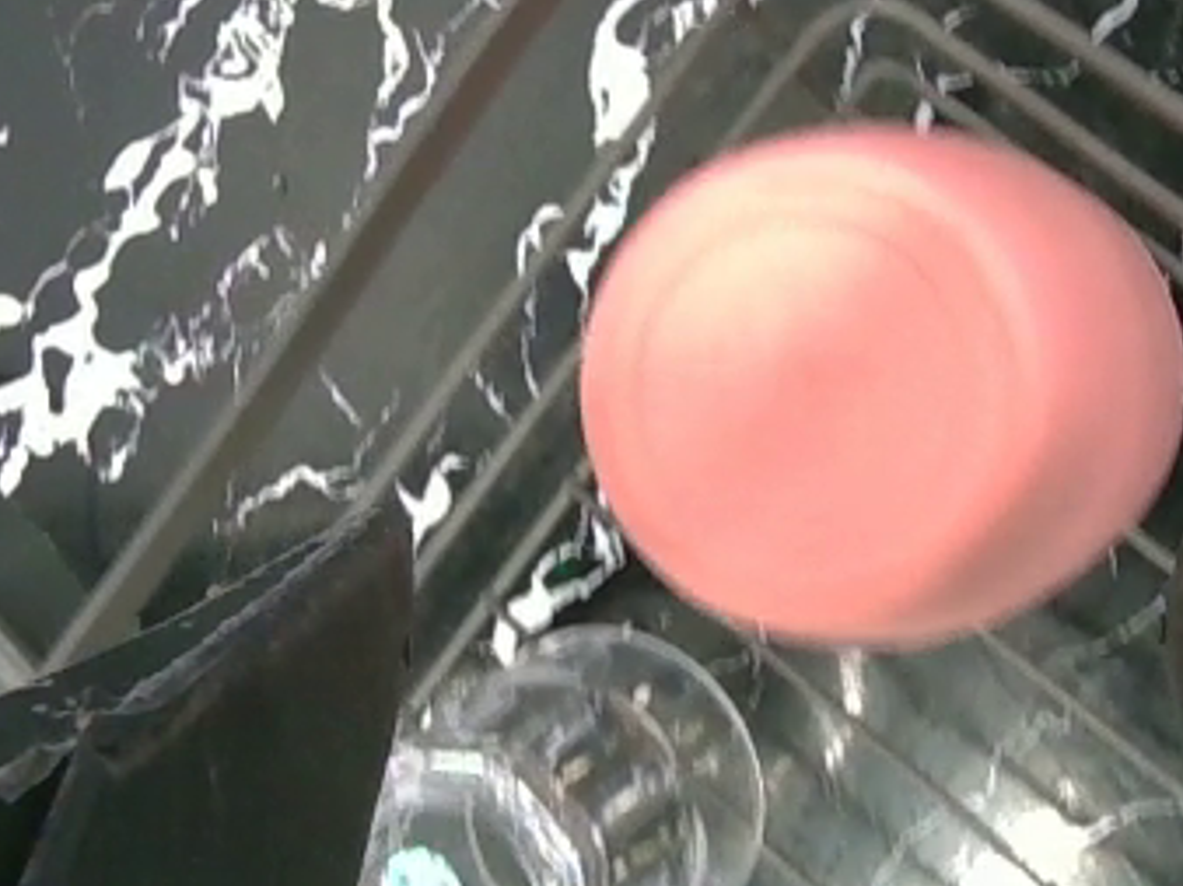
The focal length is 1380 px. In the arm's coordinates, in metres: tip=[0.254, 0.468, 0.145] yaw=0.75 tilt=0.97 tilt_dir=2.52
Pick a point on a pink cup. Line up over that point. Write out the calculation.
Pink cup: pixel (890, 365)
Going straight down, the gripper lands at: (774, 557)
Error right in the image ≈ 0.013 m
Error up in the image ≈ 0.020 m
Image right, in the arm's axes = (cos(yaw), sin(yaw)) = (cos(0.75), sin(0.75)) = (0.732, 0.682)
Image up, in the arm's axes = (-sin(yaw), cos(yaw)) = (-0.682, 0.732)
Move = error right × image right + error up × image up = 0.013 × (0.732, 0.682) + 0.020 × (-0.682, 0.732) = (-0.004, 0.024) m
Goal = tip + move = (0.254, 0.468) + (-0.004, 0.024) = (0.250, 0.492) m
Length of the move = √((-0.004)² + 0.024²) = 0.024 m
Lined up before moving (within 0.02 m)? 0.024 ≥ 0.02, so no
